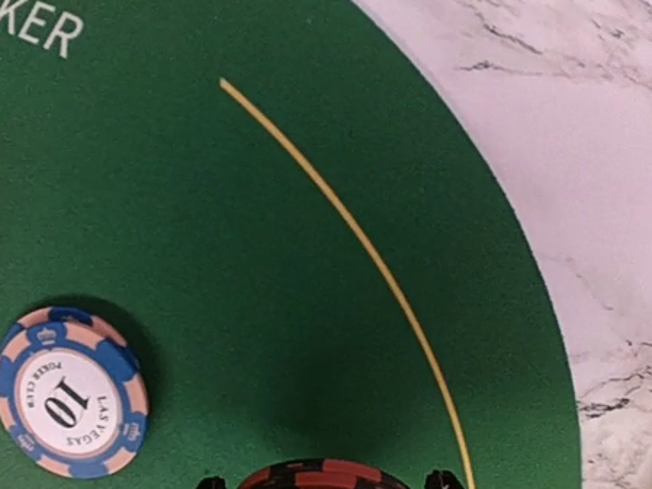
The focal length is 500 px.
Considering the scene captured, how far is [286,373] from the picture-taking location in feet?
0.375

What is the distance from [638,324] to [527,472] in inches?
2.17

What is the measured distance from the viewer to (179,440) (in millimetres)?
112

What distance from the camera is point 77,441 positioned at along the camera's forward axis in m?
0.103

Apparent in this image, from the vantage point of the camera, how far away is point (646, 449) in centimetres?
13.3

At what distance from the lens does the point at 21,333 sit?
0.328 feet

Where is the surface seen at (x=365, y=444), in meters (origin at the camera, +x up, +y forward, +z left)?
(-0.050, 0.118, -0.010)

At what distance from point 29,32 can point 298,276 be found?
9.1 cm

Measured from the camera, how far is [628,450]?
0.434 feet

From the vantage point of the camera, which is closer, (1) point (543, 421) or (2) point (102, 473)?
(2) point (102, 473)

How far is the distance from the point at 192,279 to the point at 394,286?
4.7 cm

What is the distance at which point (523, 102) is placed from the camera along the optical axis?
0.121 metres

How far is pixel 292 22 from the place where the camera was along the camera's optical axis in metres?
0.110

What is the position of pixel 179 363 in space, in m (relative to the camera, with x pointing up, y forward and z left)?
(-0.028, 0.111, 0.034)

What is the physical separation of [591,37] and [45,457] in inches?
7.31

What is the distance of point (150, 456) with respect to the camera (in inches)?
4.39

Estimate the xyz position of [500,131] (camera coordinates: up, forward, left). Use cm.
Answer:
(2.9, 12.1, -4.4)

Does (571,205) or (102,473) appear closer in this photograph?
(102,473)

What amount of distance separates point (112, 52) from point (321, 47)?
50mm
